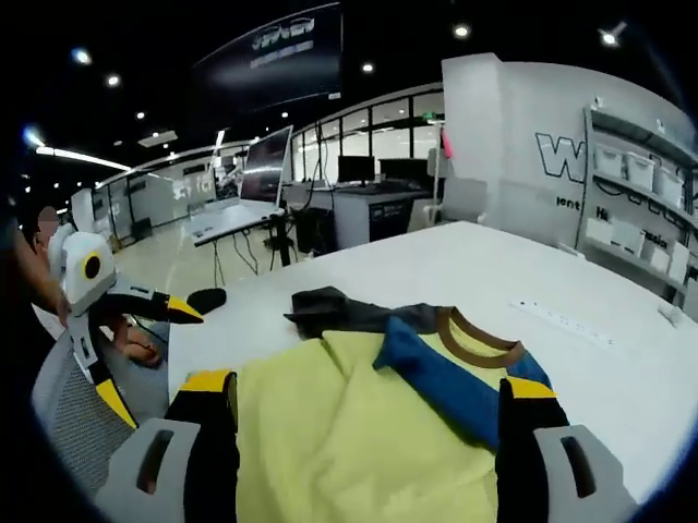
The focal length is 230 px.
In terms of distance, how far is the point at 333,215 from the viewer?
8.181 ft

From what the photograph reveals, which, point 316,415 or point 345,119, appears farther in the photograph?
point 345,119

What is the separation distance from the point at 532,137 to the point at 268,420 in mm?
2849

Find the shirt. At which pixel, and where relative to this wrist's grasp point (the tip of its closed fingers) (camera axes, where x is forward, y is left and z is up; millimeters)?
[328, 436], offset (48, 42, -99)

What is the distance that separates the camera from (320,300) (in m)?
0.358

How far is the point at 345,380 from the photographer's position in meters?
0.247

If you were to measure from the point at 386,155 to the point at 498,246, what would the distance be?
375.4 centimetres

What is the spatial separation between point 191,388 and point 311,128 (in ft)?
21.530

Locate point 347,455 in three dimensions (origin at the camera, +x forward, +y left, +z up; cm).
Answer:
(15.9, 1.3, -16.6)

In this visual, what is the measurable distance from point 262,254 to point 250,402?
298.2 cm

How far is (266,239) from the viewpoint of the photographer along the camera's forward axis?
11.498 ft

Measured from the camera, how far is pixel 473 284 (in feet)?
1.506

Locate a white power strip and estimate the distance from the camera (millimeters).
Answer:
[557,317], 324 millimeters

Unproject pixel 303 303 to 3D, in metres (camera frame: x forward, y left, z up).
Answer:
(0.365, 0.094, -0.051)

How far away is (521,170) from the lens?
1.853 metres

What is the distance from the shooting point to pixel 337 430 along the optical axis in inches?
7.09

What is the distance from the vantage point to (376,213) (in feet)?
7.193

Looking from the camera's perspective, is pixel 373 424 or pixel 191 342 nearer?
pixel 373 424

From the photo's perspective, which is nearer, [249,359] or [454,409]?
[454,409]
